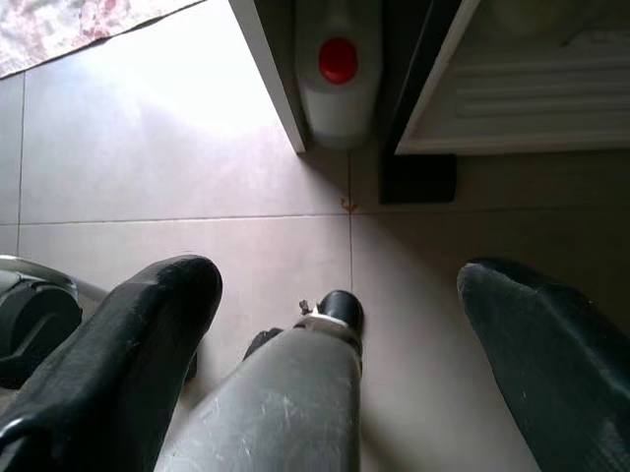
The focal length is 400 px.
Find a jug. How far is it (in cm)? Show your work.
Position in the image: (339, 74)
Edge pixels: (296, 74), (381, 74)
Size in pixels = 381 - 296 = 85 px
Physical size ~ 9.1 cm
Distance from the camera = focal length * physical size / size in pixels = 400 * 9.1 / 85 = 42.8 cm
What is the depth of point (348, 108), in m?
0.469
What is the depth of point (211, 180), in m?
0.669
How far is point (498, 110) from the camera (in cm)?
52.6
